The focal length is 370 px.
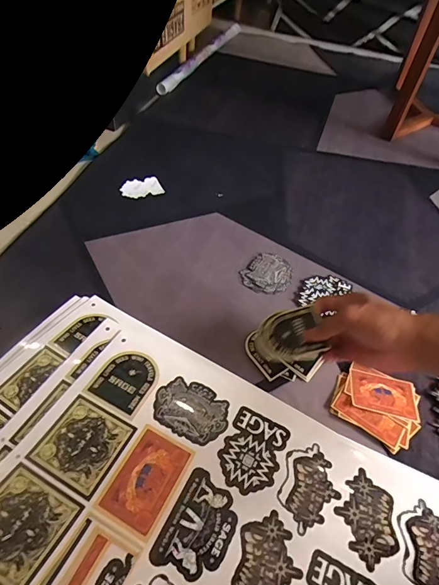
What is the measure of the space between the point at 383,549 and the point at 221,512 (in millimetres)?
143

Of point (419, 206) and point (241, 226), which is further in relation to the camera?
point (419, 206)

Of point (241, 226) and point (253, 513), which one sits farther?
point (241, 226)

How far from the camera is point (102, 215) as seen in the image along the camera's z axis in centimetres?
62.2

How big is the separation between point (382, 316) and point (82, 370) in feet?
1.047

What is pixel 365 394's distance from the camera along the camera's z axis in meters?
0.449

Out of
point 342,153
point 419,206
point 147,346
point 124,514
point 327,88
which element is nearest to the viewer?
point 124,514

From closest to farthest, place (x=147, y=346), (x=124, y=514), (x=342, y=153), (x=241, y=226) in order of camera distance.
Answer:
(x=124, y=514)
(x=147, y=346)
(x=241, y=226)
(x=342, y=153)

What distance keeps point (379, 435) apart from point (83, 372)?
1.102 ft

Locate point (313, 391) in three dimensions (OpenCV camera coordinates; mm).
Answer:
(115, 121, 454)

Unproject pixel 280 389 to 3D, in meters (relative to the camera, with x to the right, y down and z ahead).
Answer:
(0.074, 0.119, 0.456)

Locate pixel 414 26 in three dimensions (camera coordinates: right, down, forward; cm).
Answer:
(60.0, -82.1, 114.8)

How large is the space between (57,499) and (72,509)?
1.6 cm

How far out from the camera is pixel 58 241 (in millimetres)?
570

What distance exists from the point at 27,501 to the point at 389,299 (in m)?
0.514

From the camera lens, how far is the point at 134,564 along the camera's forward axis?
305mm

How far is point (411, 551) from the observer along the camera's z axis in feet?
1.059

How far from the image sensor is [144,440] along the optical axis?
365 millimetres

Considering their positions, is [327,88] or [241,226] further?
[327,88]

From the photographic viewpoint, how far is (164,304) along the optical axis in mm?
508

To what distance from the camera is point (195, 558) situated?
30.9 centimetres

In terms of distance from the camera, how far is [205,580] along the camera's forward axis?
302 millimetres

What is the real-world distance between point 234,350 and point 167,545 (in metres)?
0.225
